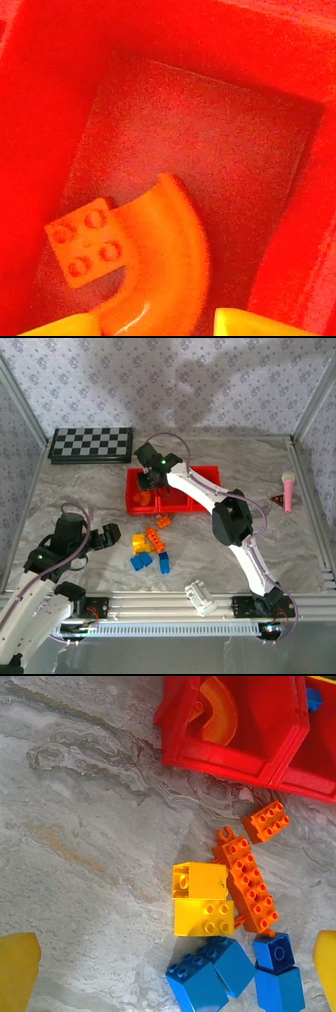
fingertip-to-orange curved brick at pixel (158, 261) distance (centimeters) = 7
